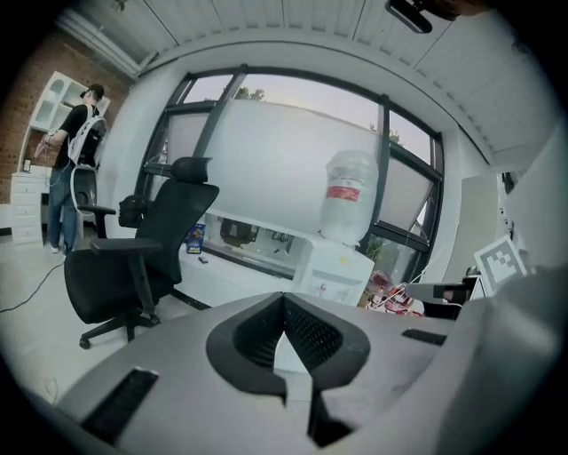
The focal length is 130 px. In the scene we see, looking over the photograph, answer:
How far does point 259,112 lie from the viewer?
3.647ft

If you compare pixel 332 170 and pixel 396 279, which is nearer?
pixel 332 170

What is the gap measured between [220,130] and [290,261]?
1532 millimetres

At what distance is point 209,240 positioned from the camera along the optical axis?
1.328 m

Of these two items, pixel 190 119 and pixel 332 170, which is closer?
pixel 332 170

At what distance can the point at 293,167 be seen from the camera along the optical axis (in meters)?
1.143

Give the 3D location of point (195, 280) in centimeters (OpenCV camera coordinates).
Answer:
(-67.9, 41.2, 90.1)

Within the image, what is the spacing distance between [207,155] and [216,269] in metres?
1.134

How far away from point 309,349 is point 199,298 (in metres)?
1.191

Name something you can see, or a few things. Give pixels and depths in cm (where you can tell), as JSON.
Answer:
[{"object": "dispenser", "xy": [336, 271], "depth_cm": 53.7}, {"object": "person", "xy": [63, 153]}, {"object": "upturned bottle", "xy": [348, 196], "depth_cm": 55.6}]

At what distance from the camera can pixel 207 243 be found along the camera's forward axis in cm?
128.0

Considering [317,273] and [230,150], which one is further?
[230,150]

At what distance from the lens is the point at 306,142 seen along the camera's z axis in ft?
3.646

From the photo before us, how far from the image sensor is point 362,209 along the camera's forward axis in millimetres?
555

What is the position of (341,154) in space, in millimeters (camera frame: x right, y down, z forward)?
(280, -352, 568)

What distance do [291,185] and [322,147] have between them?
1.520 feet

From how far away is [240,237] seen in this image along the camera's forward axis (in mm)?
1285

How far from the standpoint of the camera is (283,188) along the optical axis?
1169mm
